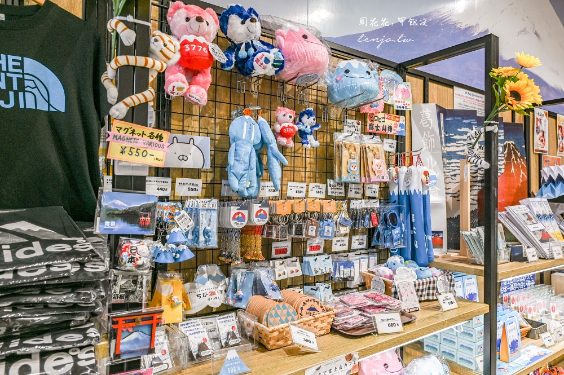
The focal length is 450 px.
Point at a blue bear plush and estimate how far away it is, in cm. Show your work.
Location: (248, 44)
Edges: (227, 8), (267, 75)
Apparent size = sqrt((267 - 227)^2 + (75 - 8)^2) = 78 px
Actual size: about 25.0 cm
Distance = focal length * actual size / apparent size = 450 * 25.0 / 78 = 144.2 cm
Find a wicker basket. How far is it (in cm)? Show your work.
Location: (283, 330)
Edges: (258, 339), (334, 316)
Apparent size = sqrt((334 - 258)^2 + (339 - 316)^2) = 79 px
Actual size: about 24.2 cm
Distance = focal length * actual size / apparent size = 450 * 24.2 / 79 = 137.8 cm
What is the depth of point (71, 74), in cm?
113.1
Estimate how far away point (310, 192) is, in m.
1.75
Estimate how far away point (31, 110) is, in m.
1.09
